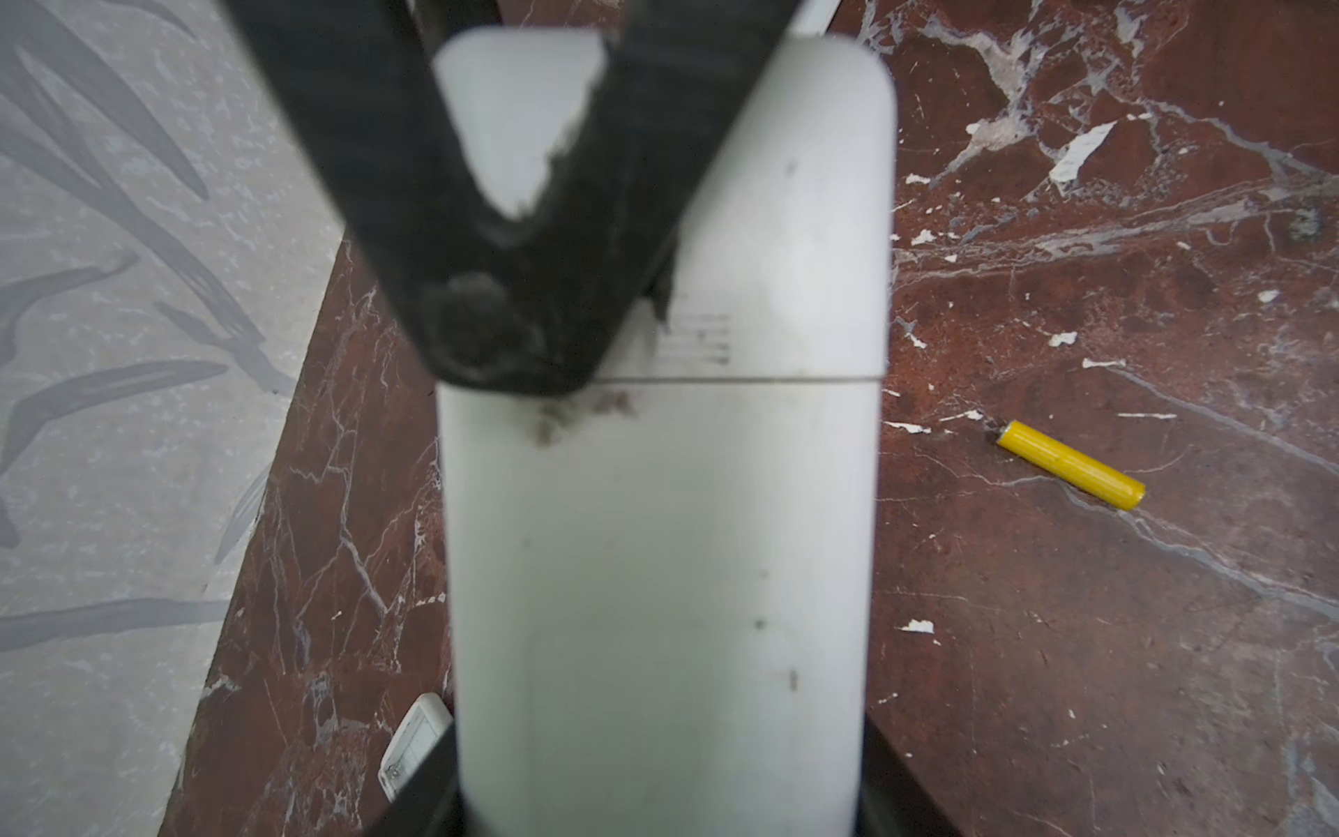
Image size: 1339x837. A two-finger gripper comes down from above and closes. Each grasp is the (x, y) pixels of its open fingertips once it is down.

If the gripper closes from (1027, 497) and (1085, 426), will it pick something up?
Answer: Yes

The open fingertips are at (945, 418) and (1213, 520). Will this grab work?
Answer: No

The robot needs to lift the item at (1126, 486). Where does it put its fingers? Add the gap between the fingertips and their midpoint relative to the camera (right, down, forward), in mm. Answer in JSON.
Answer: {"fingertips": [[1036, 505], [1089, 425]], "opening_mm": 33, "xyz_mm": [145, 17, 172]}

